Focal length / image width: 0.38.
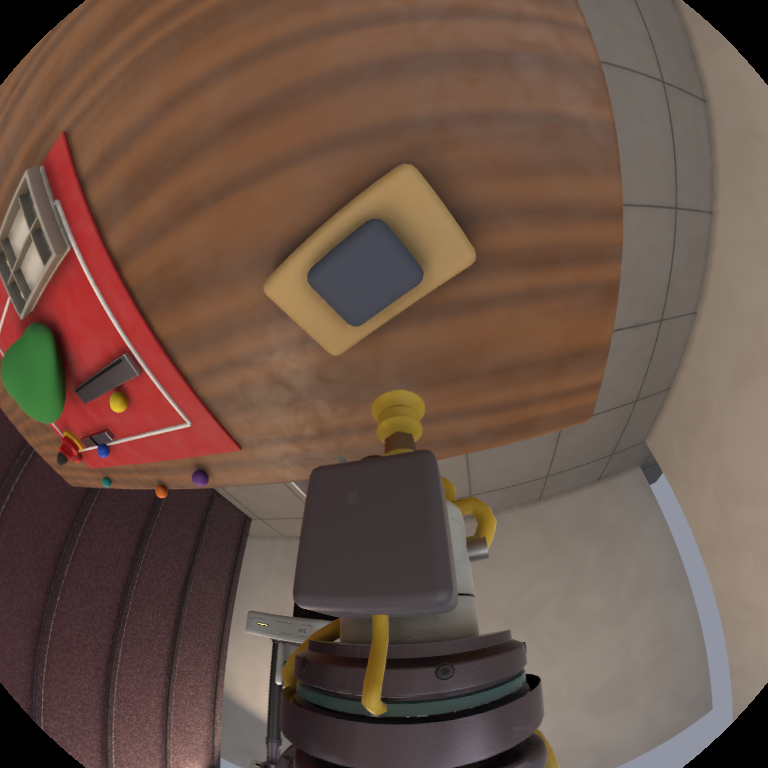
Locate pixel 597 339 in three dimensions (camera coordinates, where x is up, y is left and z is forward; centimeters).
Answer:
(4.4, -20.9, 23.2)

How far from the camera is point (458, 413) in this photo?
0.955 ft

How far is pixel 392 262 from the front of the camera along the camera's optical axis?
15.6 centimetres

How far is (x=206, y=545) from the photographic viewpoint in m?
1.659

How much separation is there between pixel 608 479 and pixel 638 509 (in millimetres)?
419

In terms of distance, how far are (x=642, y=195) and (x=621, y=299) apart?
0.488 metres

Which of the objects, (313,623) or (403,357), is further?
(313,623)

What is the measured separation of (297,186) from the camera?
15.7cm

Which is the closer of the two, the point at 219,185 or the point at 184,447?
the point at 219,185

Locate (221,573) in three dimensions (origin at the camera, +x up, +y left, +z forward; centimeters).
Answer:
(-145.6, 124.9, 168.0)

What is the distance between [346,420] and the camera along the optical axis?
29.6cm

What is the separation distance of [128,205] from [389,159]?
0.696 feet

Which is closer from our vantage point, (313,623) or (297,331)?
(297,331)

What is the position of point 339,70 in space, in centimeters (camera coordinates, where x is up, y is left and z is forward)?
(19.3, 2.7, 10.4)

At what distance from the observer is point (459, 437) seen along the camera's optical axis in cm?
31.6

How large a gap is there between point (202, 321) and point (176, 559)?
2058 mm

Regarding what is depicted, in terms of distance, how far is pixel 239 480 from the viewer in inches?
14.99

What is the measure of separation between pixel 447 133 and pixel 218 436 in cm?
36.6

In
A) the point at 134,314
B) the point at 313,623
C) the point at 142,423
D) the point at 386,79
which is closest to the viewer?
the point at 386,79

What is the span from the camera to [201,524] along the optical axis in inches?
66.64

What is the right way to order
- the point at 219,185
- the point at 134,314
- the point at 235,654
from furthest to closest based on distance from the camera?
the point at 235,654
the point at 134,314
the point at 219,185

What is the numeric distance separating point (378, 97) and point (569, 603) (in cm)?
256.2

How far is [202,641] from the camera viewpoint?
118.4 centimetres
